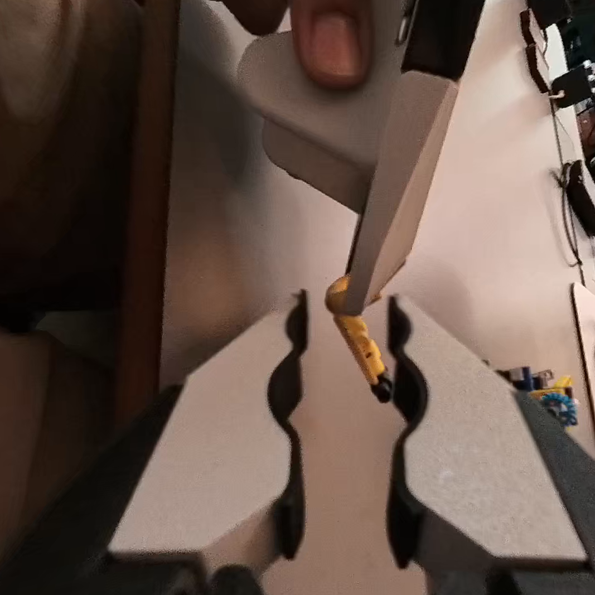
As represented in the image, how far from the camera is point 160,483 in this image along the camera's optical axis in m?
0.073

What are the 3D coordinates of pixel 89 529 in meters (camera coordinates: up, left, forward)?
(-0.035, 0.030, 0.067)

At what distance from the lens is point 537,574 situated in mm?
54

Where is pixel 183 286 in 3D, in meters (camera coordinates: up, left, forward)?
(0.002, 0.037, 0.160)

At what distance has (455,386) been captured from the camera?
0.089 m

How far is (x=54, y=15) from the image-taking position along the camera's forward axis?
218mm

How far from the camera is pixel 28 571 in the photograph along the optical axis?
0.204 feet

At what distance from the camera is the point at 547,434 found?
76 mm

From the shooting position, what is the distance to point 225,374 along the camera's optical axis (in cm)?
9.8

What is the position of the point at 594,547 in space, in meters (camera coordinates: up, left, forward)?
(-0.036, -0.042, 0.056)

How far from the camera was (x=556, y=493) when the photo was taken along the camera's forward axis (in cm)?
6.4

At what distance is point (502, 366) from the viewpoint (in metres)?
0.328
